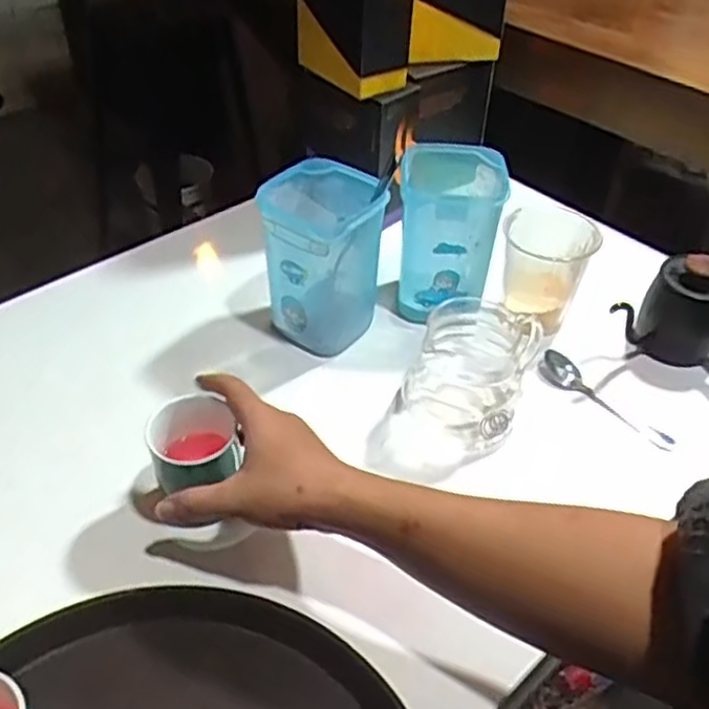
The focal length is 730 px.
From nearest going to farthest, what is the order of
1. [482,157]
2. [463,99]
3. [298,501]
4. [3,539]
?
[298,501] < [3,539] < [482,157] < [463,99]

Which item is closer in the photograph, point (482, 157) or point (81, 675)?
point (81, 675)

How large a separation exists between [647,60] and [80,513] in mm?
731

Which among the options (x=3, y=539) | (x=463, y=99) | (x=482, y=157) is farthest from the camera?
(x=463, y=99)

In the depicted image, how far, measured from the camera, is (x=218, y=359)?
693 millimetres

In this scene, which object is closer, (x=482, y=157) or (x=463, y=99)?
(x=482, y=157)

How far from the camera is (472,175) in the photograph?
686mm

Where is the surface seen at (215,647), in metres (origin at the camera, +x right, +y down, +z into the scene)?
(-0.091, 0.193, 0.482)

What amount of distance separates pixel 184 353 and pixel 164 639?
0.276 m

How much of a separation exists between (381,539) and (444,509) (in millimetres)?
43

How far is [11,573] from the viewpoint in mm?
585

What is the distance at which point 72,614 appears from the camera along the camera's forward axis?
0.490 metres

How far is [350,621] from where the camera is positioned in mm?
505

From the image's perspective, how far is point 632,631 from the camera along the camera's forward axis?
376 mm

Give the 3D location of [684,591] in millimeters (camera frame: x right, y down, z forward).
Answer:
(157, 112, 348)

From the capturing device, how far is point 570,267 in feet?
2.204

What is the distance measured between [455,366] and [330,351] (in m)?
0.127

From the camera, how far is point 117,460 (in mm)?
627

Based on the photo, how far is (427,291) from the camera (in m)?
0.707

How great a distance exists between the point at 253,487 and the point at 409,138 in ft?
1.585

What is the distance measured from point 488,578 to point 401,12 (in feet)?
1.781

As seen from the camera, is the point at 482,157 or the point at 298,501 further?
the point at 482,157

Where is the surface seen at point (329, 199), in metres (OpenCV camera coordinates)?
(-0.023, -0.144, 0.681)
